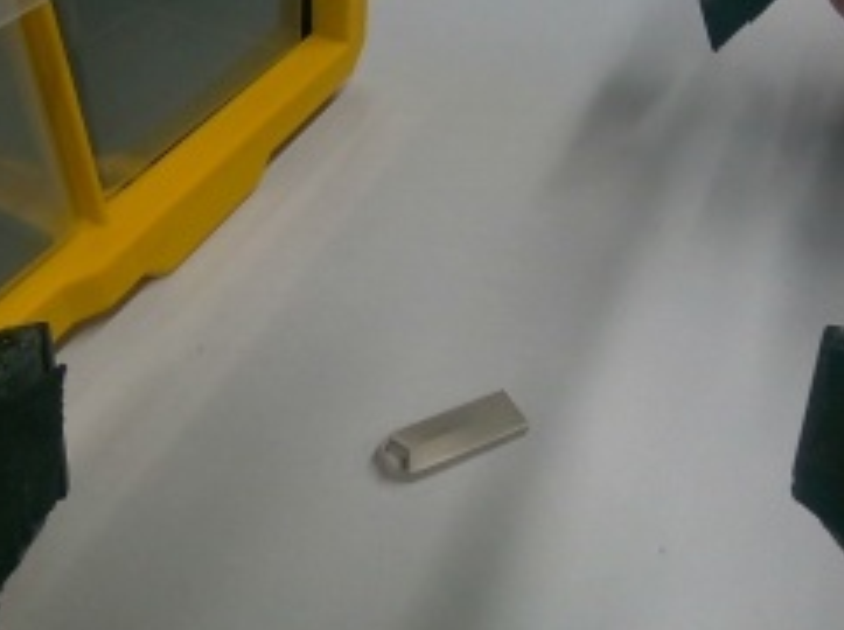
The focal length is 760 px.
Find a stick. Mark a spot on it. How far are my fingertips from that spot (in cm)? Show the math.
Where the fingertips would meet: pixel (425, 351), depth ≈ 11.4 cm
Stick: pixel (457, 435), depth ≈ 19.3 cm
Forward = object depth − fingertip depth = 19.3 − 11.4 = 7.9 cm
Right of the fingertips ≈ 1.5 cm
Down from the fingertips ≈ 2.7 cm
Straight-line distance = √(forward² + right² + down²) = √(7.9² + 1.5² + 2.7²) = 8.5 cm
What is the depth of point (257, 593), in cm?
16.8
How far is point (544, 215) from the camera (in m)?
0.258
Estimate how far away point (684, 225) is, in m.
0.256
